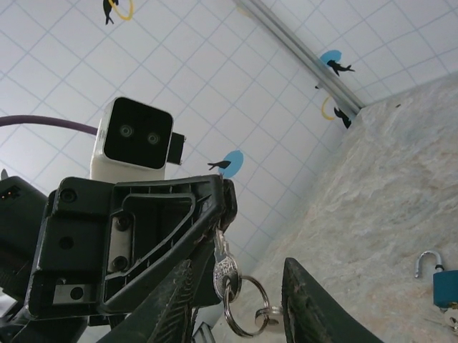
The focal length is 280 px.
### Is the fingertip distance to the padlock at (443, 284) shorter than 240 mm? Reply YES or NO.
NO

### Looking at the image, how far left or right of the fingertips is the key at (220, 259)?
left: 6 mm

### How far to go forward till I'm level with the key at (220, 259)?
7 mm

